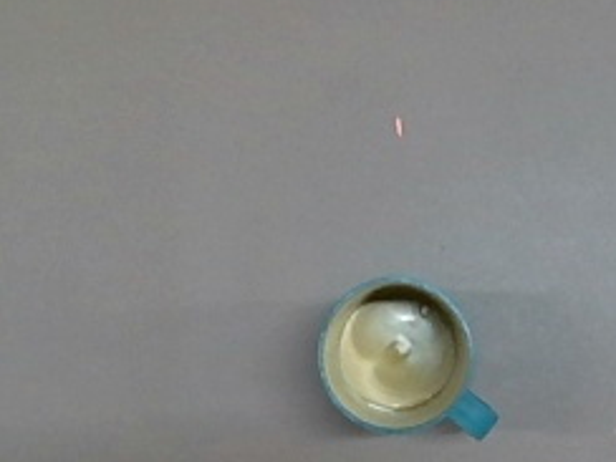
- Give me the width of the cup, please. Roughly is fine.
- 9 cm.
